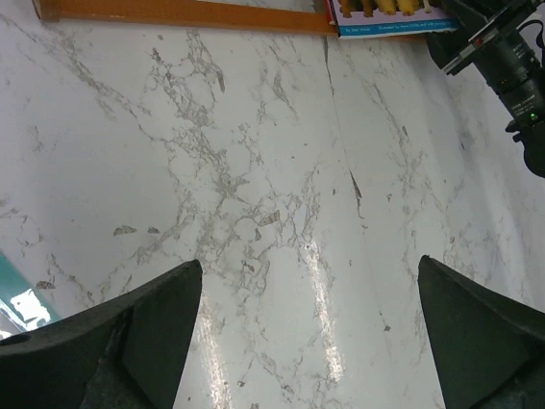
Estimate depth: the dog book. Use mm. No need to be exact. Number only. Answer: 418
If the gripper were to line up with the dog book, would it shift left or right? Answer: right
